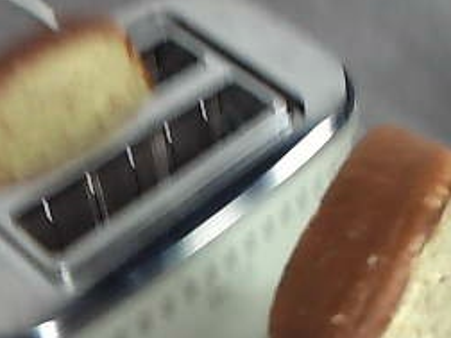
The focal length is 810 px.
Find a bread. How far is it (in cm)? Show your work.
Position in the image: (61, 88)
Edge pixels: (12, 46), (72, 156)
Size in the image = sqrt((72 - 12)^2 + (156 - 46)^2) = 125 px
Physical size ≈ 6.2 cm
Distance from the camera = focal length * physical size / size in the image = 810 * 6.2 / 125 = 40.2 cm
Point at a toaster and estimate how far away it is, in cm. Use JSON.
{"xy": [81, 303], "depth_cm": 34.8}
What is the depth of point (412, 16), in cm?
78.3
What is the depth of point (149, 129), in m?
0.425
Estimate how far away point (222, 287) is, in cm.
41.8
